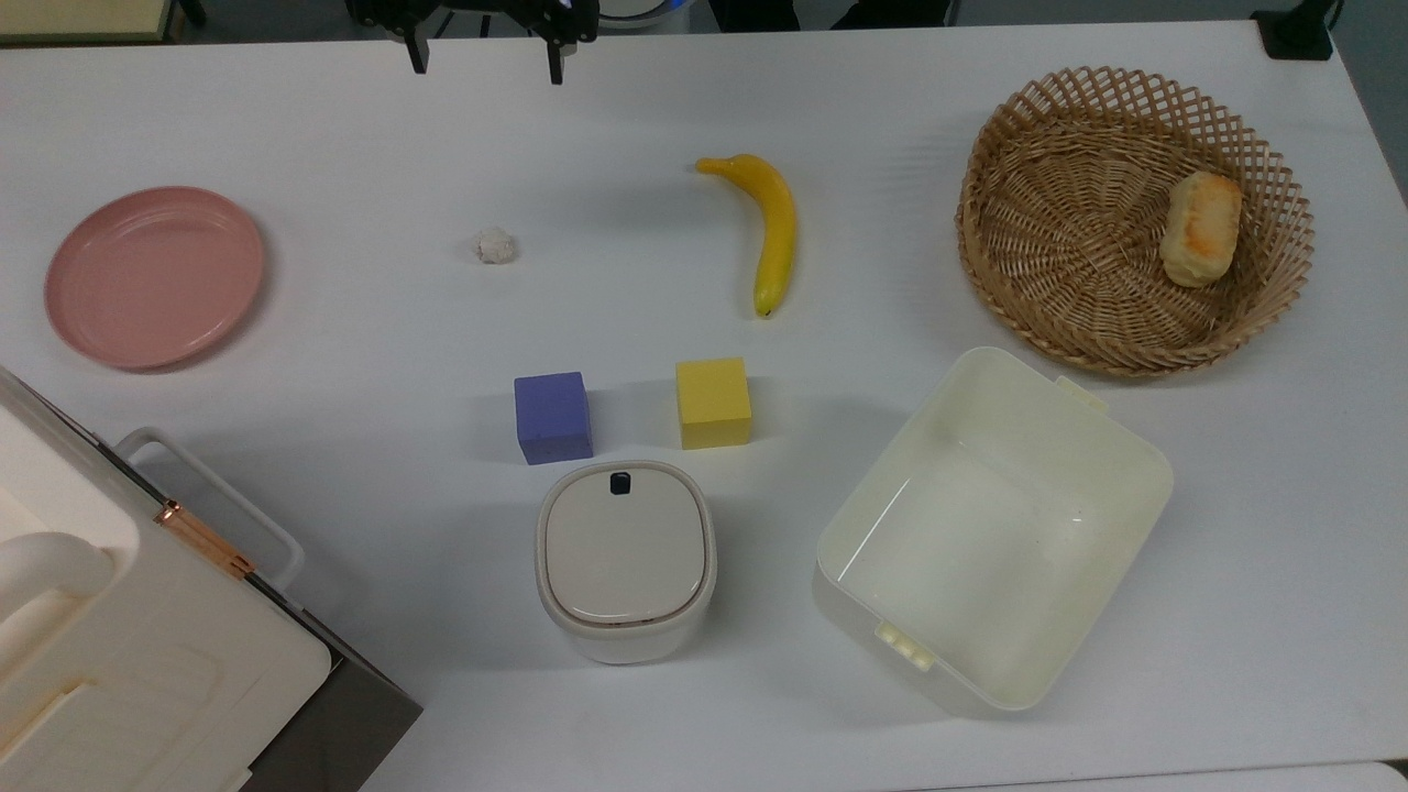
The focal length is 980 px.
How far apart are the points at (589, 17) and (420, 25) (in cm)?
12.3
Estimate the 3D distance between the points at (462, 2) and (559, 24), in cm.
6.1
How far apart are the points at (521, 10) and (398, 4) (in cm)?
8.8
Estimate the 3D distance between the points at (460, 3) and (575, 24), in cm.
7.2
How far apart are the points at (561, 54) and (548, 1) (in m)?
0.035
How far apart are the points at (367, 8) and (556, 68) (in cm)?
12.2
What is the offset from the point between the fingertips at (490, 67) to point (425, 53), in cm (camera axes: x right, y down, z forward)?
-4.2, -0.7, -0.8
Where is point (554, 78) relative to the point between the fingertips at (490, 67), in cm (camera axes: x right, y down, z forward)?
4.6, 1.0, -0.9
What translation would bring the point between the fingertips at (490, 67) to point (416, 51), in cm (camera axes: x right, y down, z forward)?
-4.3, -0.2, -2.6
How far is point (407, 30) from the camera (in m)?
0.629
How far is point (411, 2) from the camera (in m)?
0.605
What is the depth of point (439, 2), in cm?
60.0
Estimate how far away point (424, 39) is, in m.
0.661
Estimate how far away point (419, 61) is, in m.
0.657
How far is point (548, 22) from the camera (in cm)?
61.9
